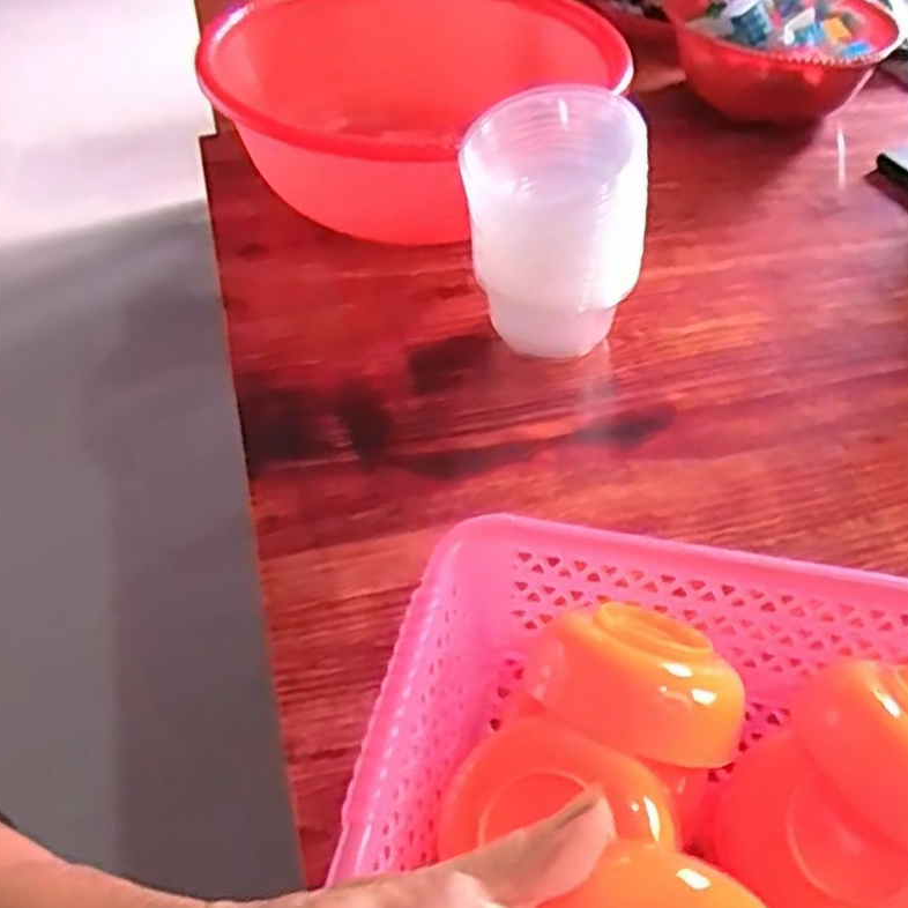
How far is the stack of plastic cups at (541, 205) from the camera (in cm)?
62.6
